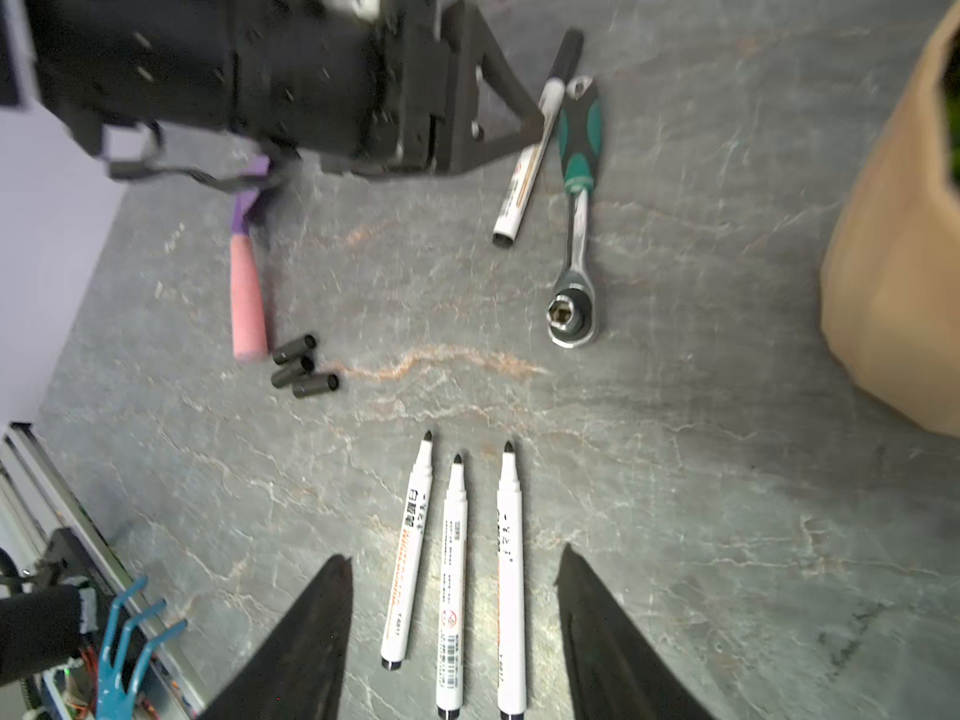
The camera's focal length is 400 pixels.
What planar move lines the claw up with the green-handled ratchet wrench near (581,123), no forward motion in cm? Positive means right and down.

(7.5, -9.3)

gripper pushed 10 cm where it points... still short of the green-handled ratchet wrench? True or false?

true

